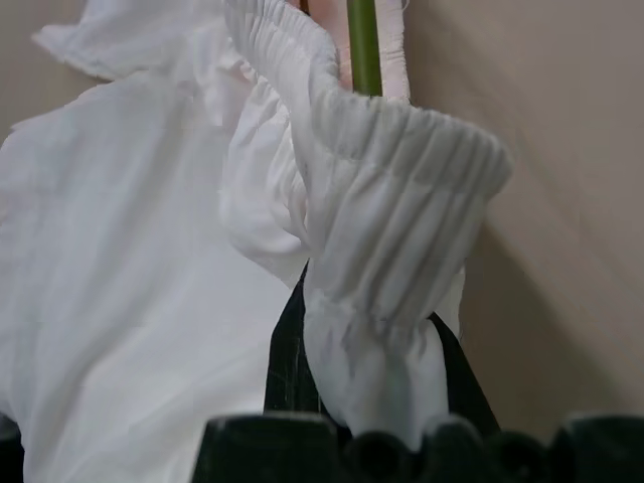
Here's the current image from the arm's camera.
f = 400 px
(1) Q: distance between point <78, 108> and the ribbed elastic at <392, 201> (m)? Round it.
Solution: Approx. 0.28 m
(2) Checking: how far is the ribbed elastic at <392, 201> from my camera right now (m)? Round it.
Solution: Approx. 0.07 m
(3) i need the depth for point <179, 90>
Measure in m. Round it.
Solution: Approx. 0.26 m
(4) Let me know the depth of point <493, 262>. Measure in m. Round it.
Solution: Approx. 0.19 m
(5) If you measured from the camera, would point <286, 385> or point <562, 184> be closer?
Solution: Point <286, 385>
